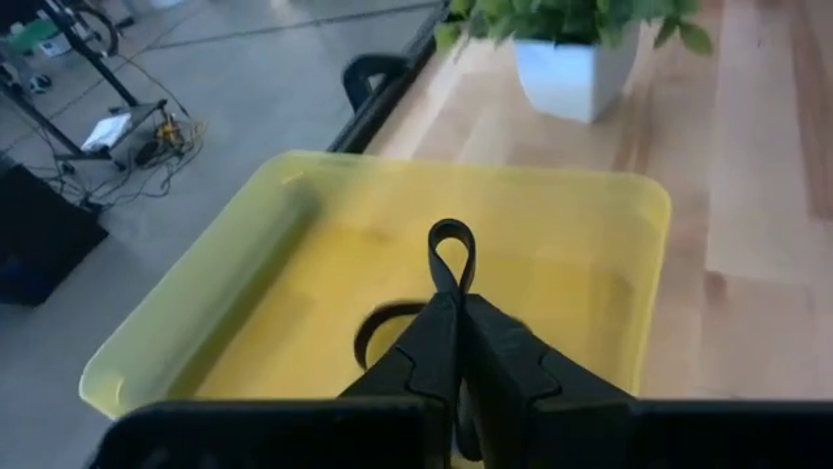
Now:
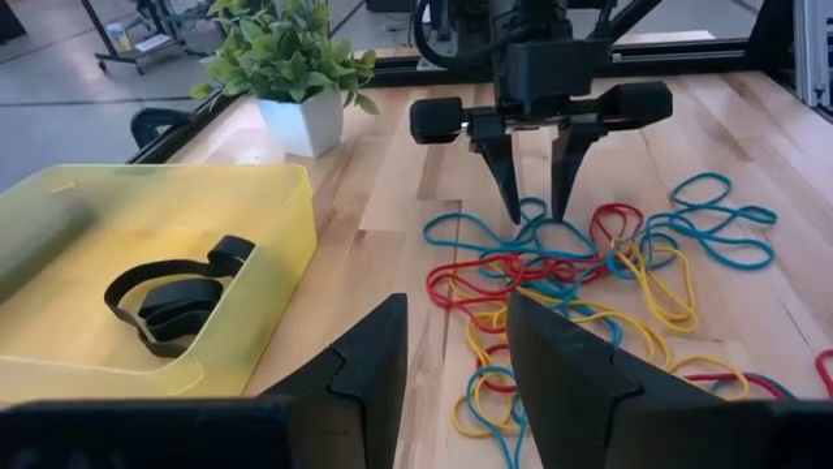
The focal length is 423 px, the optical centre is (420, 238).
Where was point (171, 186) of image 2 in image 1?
[420, 185]
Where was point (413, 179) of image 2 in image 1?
[786, 173]
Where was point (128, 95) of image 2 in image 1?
[309, 17]
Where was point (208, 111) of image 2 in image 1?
[426, 50]
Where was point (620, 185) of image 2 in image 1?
out of view
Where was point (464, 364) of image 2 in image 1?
out of view
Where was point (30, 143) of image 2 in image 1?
[237, 72]
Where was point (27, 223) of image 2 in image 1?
[263, 222]
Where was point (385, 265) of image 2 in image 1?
[789, 358]
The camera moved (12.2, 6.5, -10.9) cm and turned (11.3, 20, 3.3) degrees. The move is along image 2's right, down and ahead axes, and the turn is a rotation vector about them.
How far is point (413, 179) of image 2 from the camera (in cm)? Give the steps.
Match in image 1: (786, 173)
Lens distortion: small
Without the rotation = (786, 173) rotated by (-11.3, -20, -3.3) degrees = (577, 249)
Shift in x = 577 − 413 = 164 px
Pixels from centre = 577 − 420 = 157 px
Depth = (focal length × move right − pixels from centre × move ahead) / shift = (423 × 12.2 − 157 × (-10.9)) / 164 = (5160.6 − (-1711.3)) / 164 = 6871.9 / 164 = 41.9 cm
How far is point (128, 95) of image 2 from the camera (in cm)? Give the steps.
Match in image 1: (309, 17)
Lens distortion: small
Without the rotation = (309, 17) rotated by (-11.3, -20, -3.3) degrees = (133, 99)
Shift in x = 133 − 128 = 5 px, too small to triangulate
Depth by eye ≈ 300.1 cm
